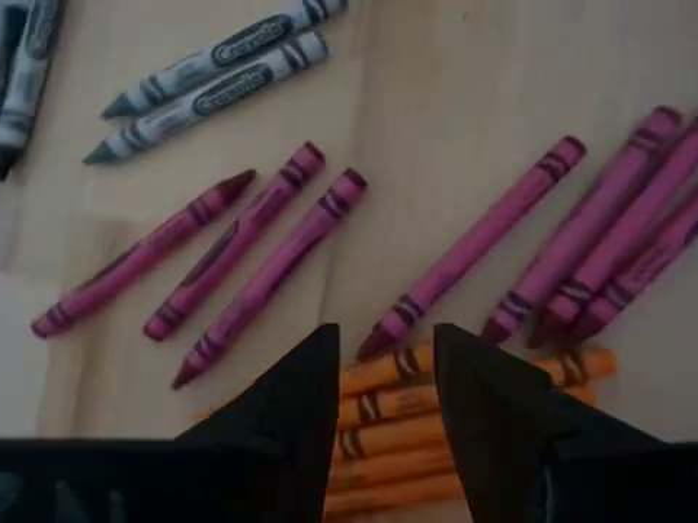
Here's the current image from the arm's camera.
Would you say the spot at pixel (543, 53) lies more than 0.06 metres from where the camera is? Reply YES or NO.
YES
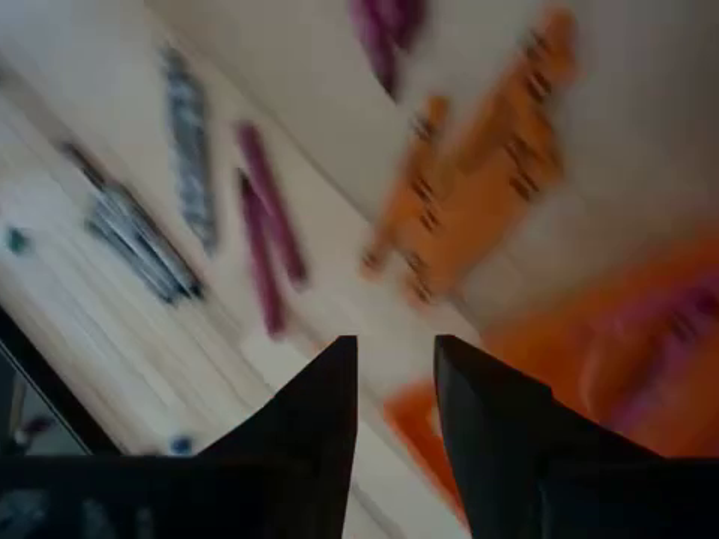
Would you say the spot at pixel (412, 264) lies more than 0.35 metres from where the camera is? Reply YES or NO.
NO
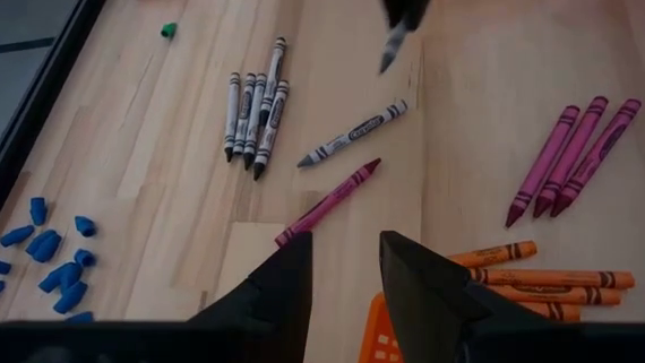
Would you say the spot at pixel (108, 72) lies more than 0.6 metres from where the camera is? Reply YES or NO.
NO
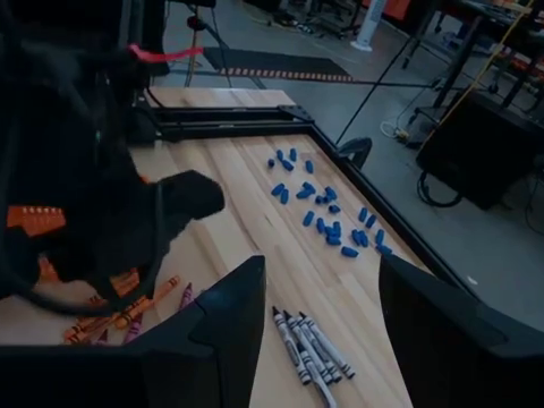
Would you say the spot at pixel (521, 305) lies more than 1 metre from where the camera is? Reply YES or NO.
YES
